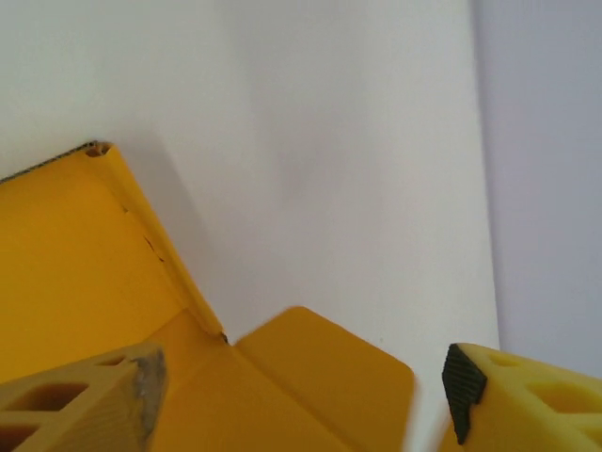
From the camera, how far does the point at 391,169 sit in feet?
1.048

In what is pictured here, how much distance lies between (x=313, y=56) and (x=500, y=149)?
0.291m

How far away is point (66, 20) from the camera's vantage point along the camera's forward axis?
0.511ft

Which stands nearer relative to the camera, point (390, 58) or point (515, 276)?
point (390, 58)

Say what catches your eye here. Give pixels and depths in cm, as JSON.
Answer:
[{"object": "box wall", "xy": [66, 254], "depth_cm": 16.8}]

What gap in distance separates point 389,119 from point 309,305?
0.167m

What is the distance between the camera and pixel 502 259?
503 mm

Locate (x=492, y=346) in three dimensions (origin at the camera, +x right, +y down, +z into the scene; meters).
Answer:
(0.283, 0.180, 0.544)

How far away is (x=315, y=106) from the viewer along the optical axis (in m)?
0.253

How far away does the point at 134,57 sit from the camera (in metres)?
0.175

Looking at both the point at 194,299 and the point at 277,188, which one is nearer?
the point at 194,299

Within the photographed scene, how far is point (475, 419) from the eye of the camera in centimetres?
8.1

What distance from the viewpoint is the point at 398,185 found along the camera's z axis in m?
0.329

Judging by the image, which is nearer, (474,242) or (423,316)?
(423,316)

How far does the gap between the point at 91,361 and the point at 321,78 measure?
8.82 inches

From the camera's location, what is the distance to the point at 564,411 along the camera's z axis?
0.071m

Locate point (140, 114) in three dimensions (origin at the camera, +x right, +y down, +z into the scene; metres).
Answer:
(-0.080, -0.055, 0.181)

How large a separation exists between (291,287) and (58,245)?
147mm
